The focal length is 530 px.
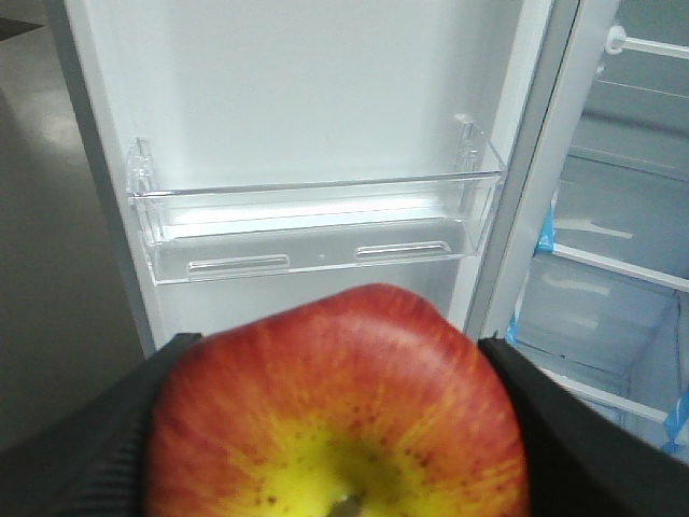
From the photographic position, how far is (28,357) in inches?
67.59

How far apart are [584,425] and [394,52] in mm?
366

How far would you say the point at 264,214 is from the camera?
18.57 inches

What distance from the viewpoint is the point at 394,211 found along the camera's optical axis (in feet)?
1.60

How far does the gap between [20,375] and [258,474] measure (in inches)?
75.32

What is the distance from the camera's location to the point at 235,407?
0.08 meters

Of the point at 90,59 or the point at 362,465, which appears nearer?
the point at 362,465

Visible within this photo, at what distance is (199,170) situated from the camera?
17.40 inches

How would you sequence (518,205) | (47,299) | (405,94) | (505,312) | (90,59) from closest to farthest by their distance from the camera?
(90,59) → (405,94) → (518,205) → (505,312) → (47,299)

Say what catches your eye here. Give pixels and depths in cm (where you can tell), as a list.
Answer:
- apple [334,377]: 8.3 cm
- clear bin [318,221]

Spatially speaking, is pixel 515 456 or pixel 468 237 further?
pixel 468 237

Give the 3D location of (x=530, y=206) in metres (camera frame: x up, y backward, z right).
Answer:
(0.037, -0.562, 0.194)

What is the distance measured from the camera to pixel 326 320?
9.1 centimetres

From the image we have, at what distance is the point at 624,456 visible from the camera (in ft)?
0.24

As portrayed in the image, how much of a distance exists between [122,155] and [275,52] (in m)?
0.14

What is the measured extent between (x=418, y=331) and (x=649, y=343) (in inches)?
48.61

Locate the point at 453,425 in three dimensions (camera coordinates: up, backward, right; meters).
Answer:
(-0.029, -0.085, 0.017)

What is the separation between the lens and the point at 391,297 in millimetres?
98
